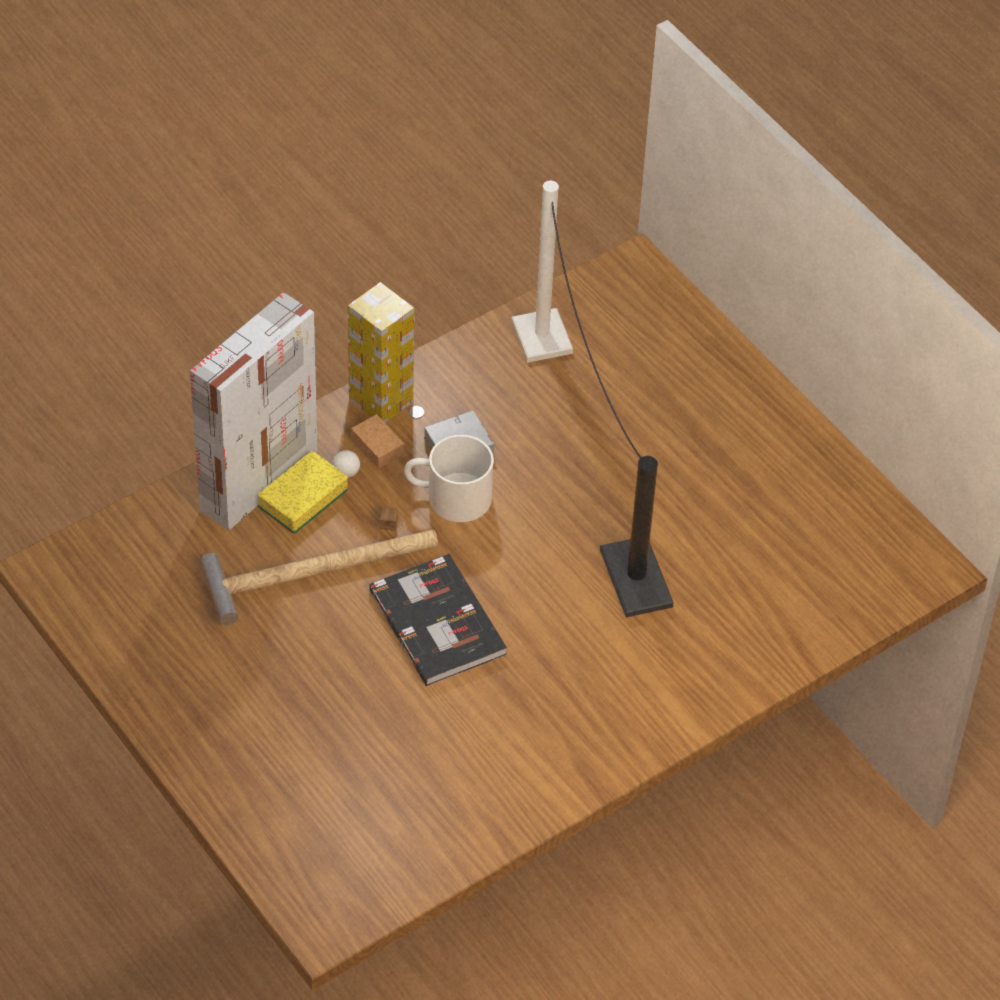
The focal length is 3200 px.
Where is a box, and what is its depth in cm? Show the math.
Pixel: (381, 352)
Opposite edges: (348, 352), (413, 352)
Size in the image = 413 − 348 = 65 px
Physical size ≈ 9.5 cm
Distance = focal length × physical size / size in the image = 3200 × 9.5 / 65 = 467.7 cm
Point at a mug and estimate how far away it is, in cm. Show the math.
Pixel: (457, 477)
Opposite edges: (436, 444), (481, 514)
Size in the image = √((481 − 436)² + (514 − 444)²) = 83 px
Physical size ≈ 11.9 cm
Distance = focal length × physical size / size in the image = 3200 × 11.9 / 83 = 458.8 cm
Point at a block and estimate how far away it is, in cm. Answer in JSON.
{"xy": [388, 518], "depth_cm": 457.8}
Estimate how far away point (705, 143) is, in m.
4.68
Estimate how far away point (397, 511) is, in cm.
458.8
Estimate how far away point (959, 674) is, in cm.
476.6
